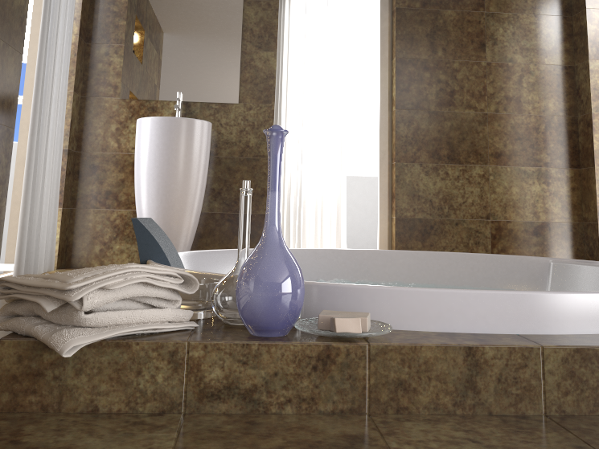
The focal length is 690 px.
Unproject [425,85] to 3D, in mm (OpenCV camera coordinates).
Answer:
(857, -930, 4623)

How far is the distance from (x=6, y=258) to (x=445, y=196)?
8.94 ft

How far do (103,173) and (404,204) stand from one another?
195cm

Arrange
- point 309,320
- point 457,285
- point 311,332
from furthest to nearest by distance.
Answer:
point 457,285 → point 309,320 → point 311,332

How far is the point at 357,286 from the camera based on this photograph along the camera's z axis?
1558 mm

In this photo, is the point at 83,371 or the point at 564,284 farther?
the point at 564,284

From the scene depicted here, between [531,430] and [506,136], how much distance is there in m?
3.63

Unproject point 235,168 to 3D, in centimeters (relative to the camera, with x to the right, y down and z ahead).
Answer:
(-42, -36, 454)

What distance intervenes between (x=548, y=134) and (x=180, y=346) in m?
3.94

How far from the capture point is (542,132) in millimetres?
4687

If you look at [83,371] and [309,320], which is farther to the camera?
[309,320]

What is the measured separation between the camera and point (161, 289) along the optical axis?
142 cm

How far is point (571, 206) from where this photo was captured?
15.4 ft

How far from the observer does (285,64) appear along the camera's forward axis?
14.8 feet

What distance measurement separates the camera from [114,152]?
4.47m

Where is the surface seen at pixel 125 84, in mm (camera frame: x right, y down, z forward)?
(-1141, -901, 4464)

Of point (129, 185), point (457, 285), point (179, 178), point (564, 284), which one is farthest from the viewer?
point (129, 185)

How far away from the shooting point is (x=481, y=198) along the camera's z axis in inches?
183

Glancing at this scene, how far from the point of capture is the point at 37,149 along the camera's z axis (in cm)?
344

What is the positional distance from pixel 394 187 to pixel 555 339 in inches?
126

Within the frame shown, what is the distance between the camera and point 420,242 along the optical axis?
4.64 metres

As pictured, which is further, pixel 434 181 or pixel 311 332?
pixel 434 181

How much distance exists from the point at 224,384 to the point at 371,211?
19.5 ft
